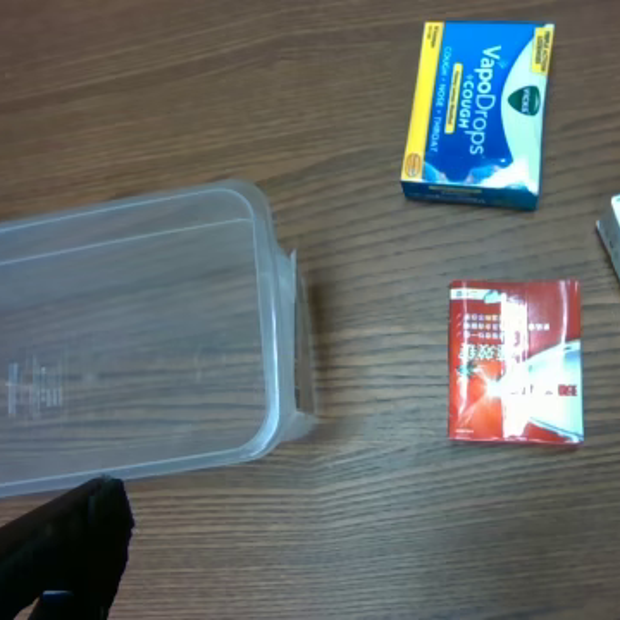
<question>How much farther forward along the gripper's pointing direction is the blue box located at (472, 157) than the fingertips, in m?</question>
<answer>0.26</answer>
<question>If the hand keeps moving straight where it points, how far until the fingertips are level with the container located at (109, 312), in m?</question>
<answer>0.27</answer>
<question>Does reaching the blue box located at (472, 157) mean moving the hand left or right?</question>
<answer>right</answer>
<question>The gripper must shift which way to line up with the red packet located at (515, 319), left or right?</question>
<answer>right</answer>
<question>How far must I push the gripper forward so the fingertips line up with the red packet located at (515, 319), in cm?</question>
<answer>20</answer>
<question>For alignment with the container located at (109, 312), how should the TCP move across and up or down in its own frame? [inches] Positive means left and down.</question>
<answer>[7, 3]</answer>
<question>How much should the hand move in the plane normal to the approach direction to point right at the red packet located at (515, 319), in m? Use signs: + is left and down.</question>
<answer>[-0.07, 0.06]</answer>
